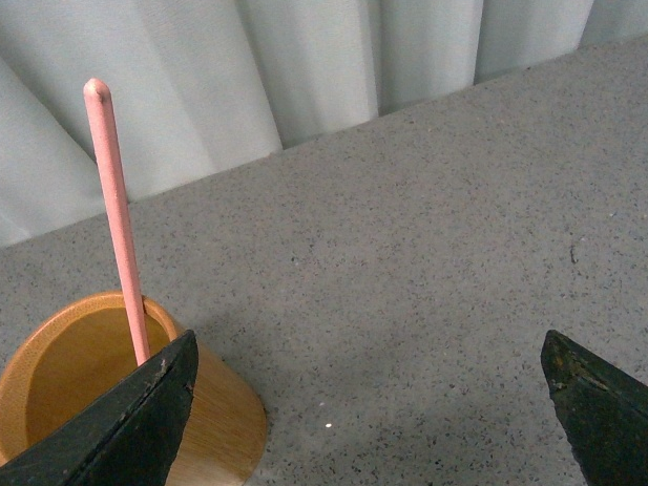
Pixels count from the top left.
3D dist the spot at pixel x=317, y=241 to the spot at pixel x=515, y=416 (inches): 8
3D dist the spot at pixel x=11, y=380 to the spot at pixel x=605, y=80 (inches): 21
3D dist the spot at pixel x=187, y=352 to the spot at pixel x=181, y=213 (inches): 13
